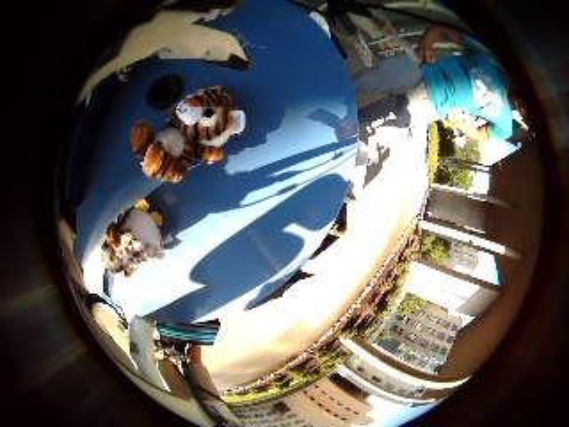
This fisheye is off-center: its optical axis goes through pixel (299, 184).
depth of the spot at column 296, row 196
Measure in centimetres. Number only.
32.1
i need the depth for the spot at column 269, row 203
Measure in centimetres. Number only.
28.5
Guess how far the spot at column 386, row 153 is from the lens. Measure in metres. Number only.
2.169
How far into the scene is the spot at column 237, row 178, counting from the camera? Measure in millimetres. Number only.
236
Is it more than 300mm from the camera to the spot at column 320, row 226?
Yes.
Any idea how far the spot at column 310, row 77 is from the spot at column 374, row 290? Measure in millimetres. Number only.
5467
